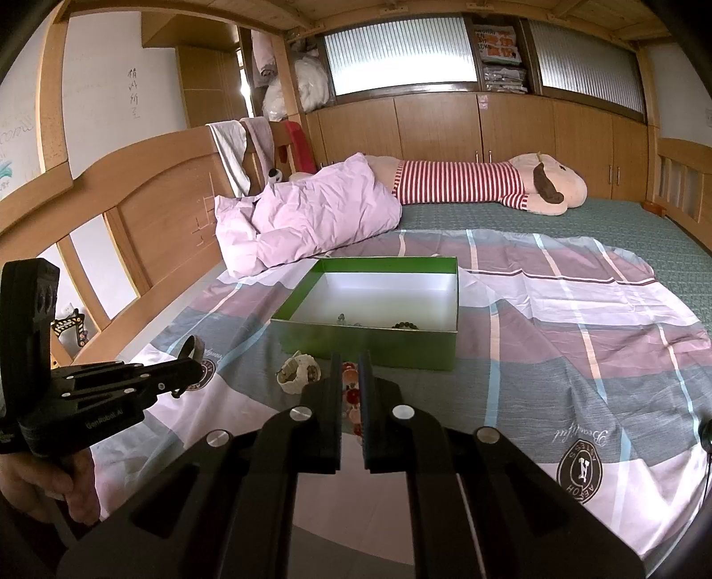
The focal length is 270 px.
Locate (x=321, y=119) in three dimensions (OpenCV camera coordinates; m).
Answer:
(-0.149, -0.838, 1.151)

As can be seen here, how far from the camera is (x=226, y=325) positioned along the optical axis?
531 millimetres

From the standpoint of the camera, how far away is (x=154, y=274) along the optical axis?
0.56m

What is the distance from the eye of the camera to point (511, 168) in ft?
2.82

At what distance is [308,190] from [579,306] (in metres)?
0.76

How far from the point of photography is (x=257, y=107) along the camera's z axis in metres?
1.22

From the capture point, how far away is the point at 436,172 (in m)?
0.96

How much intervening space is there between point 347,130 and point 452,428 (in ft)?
4.21

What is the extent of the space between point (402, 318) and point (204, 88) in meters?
2.56

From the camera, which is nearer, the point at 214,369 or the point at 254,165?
the point at 214,369

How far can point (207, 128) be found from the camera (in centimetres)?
64.8

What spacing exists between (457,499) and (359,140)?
1.36 metres

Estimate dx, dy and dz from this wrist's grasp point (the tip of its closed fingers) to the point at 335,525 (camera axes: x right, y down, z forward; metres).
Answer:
(-0.018, 0.199, 0.069)

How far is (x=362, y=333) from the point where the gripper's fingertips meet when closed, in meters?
0.23

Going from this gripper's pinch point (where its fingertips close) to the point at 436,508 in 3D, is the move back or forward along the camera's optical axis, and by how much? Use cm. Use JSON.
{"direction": "back", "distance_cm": 9.0}

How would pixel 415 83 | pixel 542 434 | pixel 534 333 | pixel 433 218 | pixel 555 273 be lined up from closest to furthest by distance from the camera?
pixel 542 434
pixel 534 333
pixel 555 273
pixel 433 218
pixel 415 83

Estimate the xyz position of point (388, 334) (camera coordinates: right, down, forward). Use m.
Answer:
(0.046, 0.056, 0.341)

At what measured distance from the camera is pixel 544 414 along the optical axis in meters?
0.25

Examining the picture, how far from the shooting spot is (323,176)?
816mm

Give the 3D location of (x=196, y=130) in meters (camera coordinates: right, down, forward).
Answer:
(-0.459, -0.470, 0.610)

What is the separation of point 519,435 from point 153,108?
8.092 ft

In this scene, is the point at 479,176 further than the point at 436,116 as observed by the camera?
No

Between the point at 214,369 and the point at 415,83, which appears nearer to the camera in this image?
the point at 214,369

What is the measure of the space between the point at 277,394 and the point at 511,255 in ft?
1.89

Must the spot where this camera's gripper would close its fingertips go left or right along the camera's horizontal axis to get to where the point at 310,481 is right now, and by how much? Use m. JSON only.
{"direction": "left", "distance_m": 0.047}

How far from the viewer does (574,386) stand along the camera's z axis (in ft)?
0.83

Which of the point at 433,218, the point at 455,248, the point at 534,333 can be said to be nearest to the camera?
the point at 534,333
